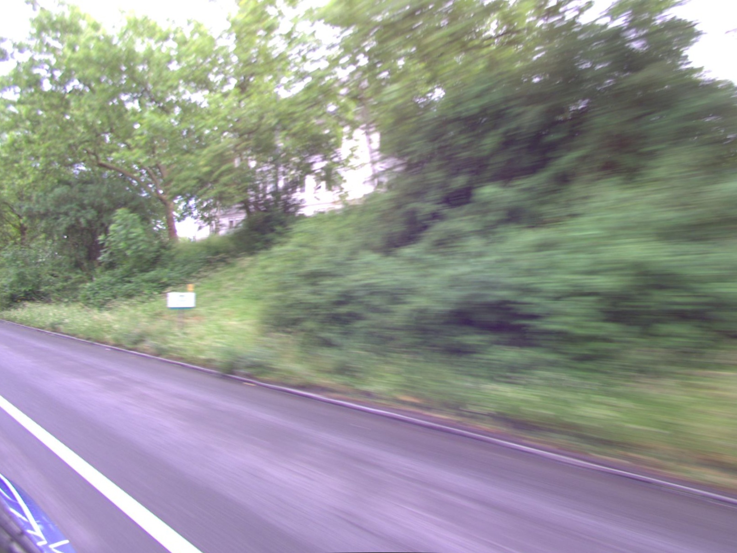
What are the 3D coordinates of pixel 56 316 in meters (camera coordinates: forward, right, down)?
(17.70, -11.65, 1.47)

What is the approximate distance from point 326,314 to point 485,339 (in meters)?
3.01

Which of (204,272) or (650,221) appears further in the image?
(204,272)

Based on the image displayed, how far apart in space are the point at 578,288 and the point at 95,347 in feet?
42.7

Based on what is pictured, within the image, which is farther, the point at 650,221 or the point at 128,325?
the point at 128,325

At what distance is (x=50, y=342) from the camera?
14617mm

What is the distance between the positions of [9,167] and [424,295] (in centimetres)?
2519

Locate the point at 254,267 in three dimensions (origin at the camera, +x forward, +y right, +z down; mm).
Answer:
(16252, -3977, -315)

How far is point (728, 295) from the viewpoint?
451 cm

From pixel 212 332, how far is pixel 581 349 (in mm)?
8455

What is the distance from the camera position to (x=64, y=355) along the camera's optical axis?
11425mm

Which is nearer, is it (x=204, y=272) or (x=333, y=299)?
(x=333, y=299)

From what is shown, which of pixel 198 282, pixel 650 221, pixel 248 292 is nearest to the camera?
pixel 650 221

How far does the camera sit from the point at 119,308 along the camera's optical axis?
56.0 ft

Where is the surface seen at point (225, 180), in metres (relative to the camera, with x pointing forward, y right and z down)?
(15.05, -4.61, -3.01)

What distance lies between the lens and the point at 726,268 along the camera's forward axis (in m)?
4.35

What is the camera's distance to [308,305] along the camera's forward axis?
968 centimetres

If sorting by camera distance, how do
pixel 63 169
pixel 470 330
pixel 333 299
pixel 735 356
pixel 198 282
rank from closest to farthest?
pixel 735 356 → pixel 470 330 → pixel 333 299 → pixel 198 282 → pixel 63 169

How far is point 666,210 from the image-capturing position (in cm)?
525

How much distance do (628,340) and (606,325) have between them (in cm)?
35

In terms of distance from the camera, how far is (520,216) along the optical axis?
7.91m

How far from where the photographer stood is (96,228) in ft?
81.3

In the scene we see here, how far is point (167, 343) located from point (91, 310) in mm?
8654
